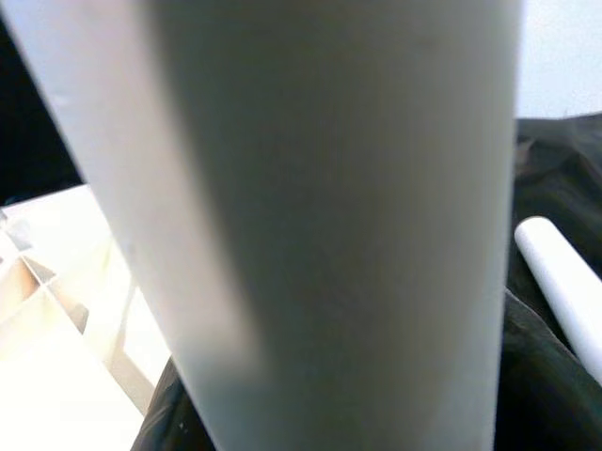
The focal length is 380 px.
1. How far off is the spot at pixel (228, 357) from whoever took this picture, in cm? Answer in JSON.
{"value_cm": 5.9}
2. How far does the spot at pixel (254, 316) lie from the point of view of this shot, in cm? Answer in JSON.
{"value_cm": 5.4}
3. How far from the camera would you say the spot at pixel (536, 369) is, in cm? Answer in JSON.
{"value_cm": 6.3}
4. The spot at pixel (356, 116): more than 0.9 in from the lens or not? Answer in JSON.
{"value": true}
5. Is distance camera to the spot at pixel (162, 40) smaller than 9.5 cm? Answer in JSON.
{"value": true}
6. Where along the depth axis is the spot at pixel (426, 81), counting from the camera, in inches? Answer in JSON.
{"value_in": 1.9}
